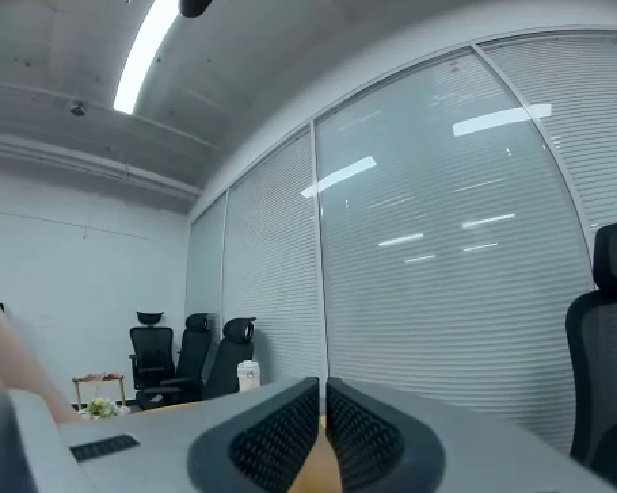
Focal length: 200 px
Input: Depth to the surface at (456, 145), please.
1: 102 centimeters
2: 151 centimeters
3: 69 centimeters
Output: 3
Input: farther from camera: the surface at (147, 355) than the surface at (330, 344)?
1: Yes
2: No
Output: 1
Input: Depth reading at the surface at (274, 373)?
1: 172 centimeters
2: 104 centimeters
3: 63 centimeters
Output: 2
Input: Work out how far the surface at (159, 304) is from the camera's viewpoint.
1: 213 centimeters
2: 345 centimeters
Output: 1
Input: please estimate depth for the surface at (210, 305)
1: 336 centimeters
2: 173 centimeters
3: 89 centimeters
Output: 2
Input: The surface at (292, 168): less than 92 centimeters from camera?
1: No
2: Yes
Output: 1
